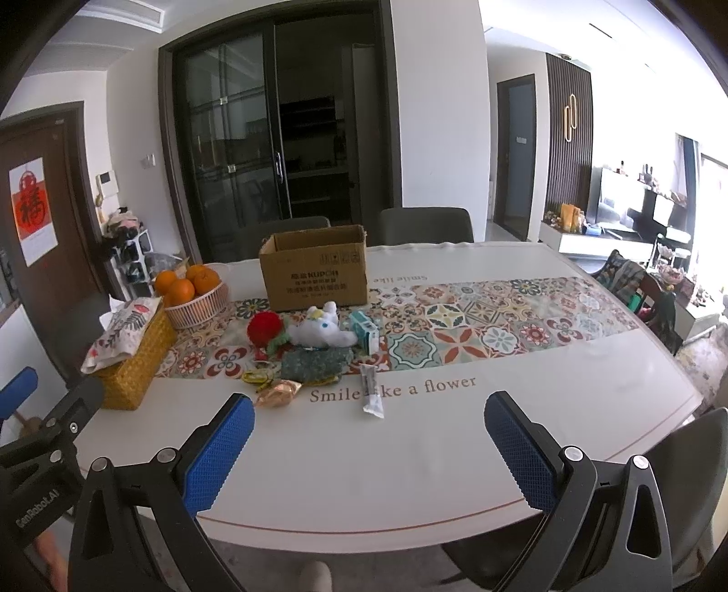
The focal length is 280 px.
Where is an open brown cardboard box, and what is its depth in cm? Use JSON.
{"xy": [314, 269], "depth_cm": 59.1}
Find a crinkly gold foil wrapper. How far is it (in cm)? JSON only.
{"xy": [278, 394], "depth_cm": 39.0}
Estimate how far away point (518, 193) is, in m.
3.163
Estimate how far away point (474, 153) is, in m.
1.490
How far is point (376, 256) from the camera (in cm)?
89.4
